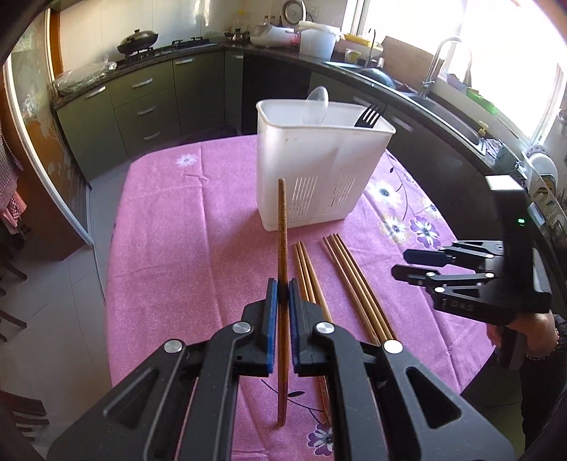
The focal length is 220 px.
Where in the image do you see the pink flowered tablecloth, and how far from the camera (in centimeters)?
(198, 248), 26.6 centimeters

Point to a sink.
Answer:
[457, 120]

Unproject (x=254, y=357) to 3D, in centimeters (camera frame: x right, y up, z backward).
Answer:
(-1.0, -4.5, -7.0)

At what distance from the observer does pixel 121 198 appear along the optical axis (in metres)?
0.300

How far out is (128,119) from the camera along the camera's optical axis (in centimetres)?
109.1

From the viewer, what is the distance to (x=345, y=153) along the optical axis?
20.4cm

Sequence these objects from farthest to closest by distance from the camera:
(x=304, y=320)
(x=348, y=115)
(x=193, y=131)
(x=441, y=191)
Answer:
(x=193, y=131)
(x=441, y=191)
(x=348, y=115)
(x=304, y=320)

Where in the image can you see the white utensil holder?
(315, 170)

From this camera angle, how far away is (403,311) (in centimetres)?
24.4

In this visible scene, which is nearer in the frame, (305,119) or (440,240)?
(305,119)

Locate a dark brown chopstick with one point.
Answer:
(282, 255)

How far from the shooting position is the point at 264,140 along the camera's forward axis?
187 millimetres

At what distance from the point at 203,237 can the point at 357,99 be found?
0.800 metres

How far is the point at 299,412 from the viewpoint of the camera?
0.548 feet

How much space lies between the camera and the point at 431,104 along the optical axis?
76.1 centimetres

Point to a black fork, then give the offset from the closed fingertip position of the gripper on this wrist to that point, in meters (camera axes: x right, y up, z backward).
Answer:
[368,115], offset (0.106, 0.176, -0.093)

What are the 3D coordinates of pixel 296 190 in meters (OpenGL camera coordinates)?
(0.017, 0.045, -0.235)

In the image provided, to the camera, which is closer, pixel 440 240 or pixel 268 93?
pixel 440 240

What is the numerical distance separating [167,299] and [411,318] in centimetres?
31.0

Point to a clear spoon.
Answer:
[316,105]

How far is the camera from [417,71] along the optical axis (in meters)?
0.767

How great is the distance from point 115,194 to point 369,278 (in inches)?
64.03

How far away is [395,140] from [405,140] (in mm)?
45
